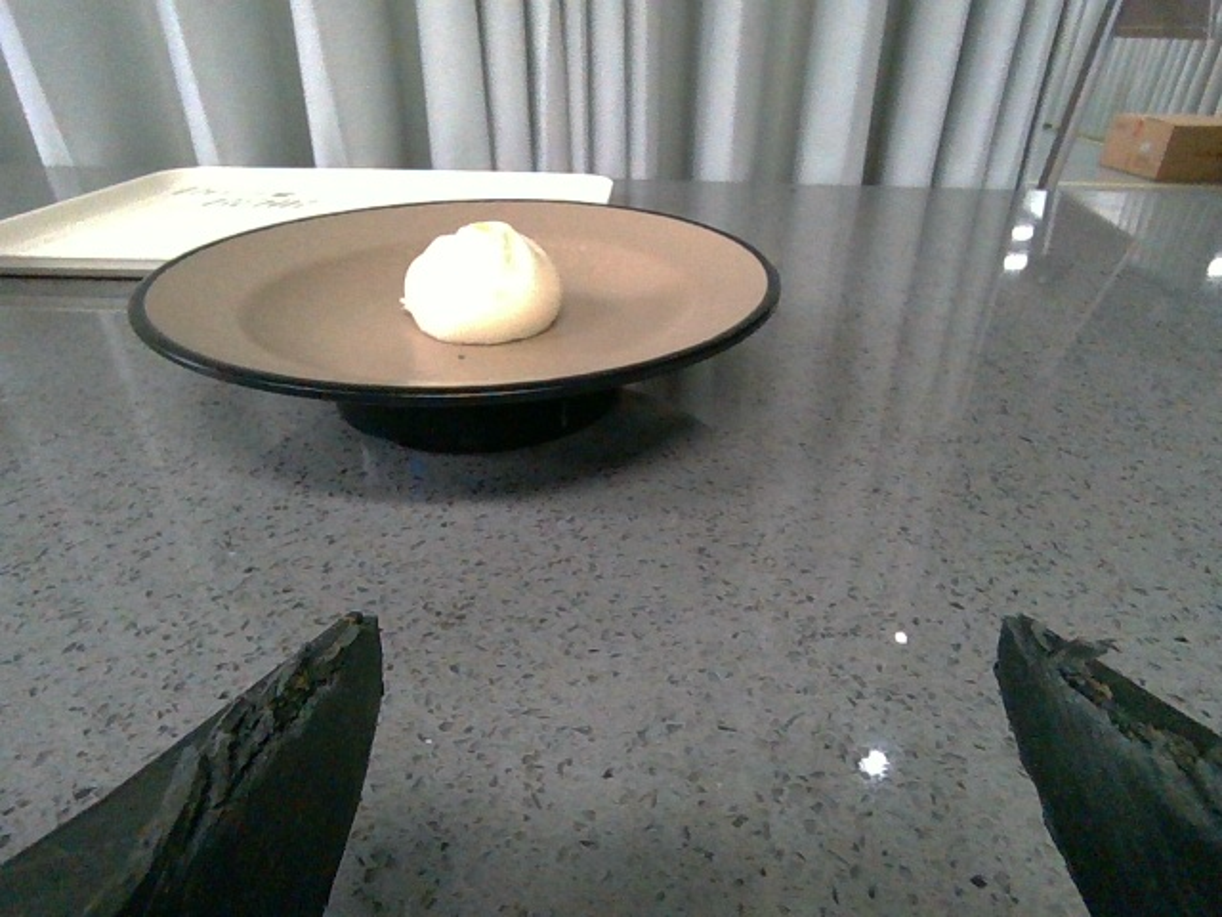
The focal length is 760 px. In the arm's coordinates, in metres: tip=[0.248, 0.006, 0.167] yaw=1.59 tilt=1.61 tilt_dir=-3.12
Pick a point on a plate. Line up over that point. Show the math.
Plate: at (631, 289)
Where the gripper would land: (668, 899)
Offset right in the image ~ -0.001 m
Offset up in the image ~ 0.243 m
Image right, in the arm's axes = (cos(yaw), sin(yaw)) = (cos(1.59), sin(1.59)) = (-0.019, 1.000)
Image up, in the arm's axes = (-sin(yaw), cos(yaw)) = (-1.000, -0.019)
Move = offset right * image right + offset up * image up = -0.001 * (-0.019, 1.000) + 0.243 * (-1.000, -0.019) = (-0.243, -0.006) m
Target = tip + move = (0.248, 0.006) + (-0.243, -0.006) = (0.005, 0.000) m
Length of the move = sqrt((-0.243)**2 + (-0.006)**2) = 0.243 m
Lined up before moving (within 0.02 m)? 0.243 >= 0.02, so no
